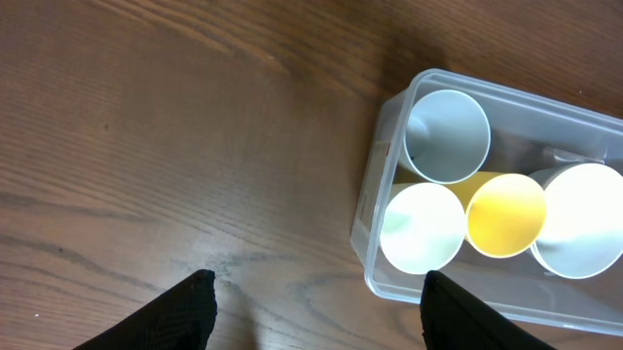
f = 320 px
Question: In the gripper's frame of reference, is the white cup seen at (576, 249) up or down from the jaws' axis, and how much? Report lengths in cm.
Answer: The gripper's vertical error to the white cup seen at (576, 249), expressed in its own frame, is 15.0 cm down.

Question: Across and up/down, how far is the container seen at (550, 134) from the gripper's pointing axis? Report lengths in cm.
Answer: Move the gripper 24.8 cm right and 3.5 cm down.

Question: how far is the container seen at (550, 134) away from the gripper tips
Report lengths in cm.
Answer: About 35.2 cm from the container seen at (550, 134).

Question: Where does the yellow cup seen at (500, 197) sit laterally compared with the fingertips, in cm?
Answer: Approximately 16.7 cm right.

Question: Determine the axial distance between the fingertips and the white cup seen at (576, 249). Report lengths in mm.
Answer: 200 mm.

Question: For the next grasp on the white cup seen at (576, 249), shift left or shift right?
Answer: Going by the photo, right.

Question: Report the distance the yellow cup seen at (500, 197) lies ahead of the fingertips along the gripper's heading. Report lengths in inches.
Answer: 6.9 in.

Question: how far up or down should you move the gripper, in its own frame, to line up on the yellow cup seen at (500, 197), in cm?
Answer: Go 7.0 cm down.

